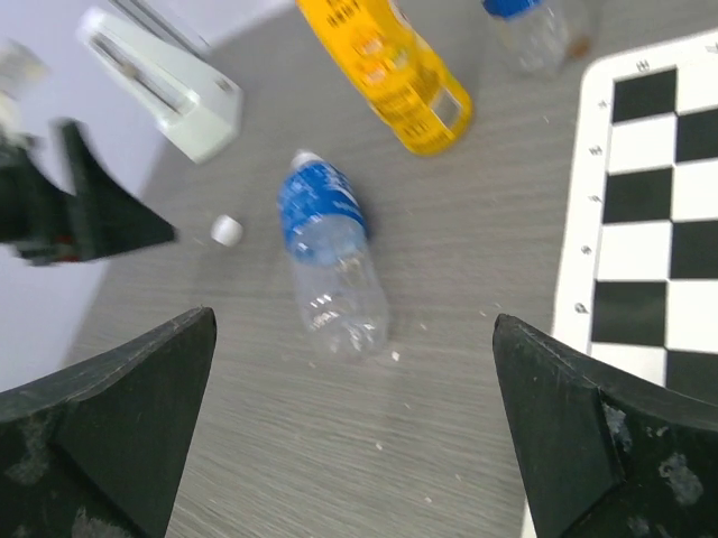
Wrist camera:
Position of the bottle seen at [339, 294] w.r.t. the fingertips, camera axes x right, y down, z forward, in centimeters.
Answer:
(-1.3, 0.1, 21.2)
